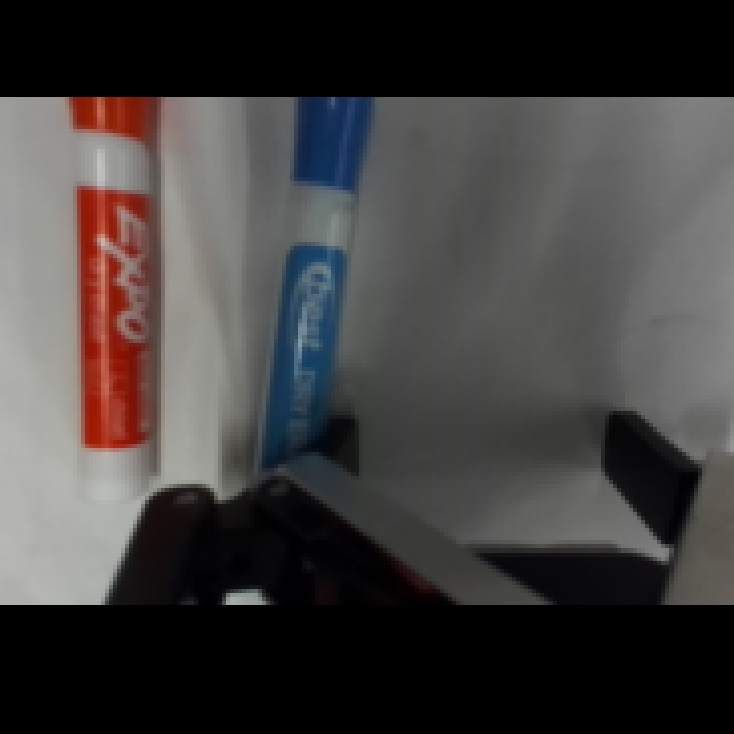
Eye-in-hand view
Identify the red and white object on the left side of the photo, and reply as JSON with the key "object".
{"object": "Expo marker"}
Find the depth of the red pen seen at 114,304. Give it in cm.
11 cm.
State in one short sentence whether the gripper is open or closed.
The gripper is open.
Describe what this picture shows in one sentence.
A red Expo marker and a blue dry-erase marker lie on a pale, wrinkled surface, with parts of a black and grey gripper in the foreground.
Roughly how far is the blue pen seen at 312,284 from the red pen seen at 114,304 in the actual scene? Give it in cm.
5 cm.
